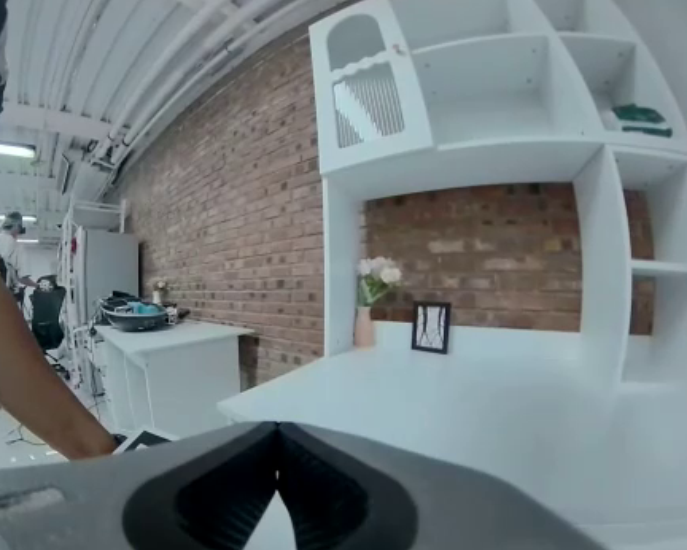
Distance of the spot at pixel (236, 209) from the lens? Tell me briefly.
Close to 131.9 cm.
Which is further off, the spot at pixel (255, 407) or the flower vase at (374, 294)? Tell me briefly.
Probably the flower vase at (374, 294).
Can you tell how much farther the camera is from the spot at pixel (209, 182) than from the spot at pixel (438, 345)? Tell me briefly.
Estimated 71.1 cm.
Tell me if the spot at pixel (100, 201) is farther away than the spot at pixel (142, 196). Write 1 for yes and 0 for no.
1
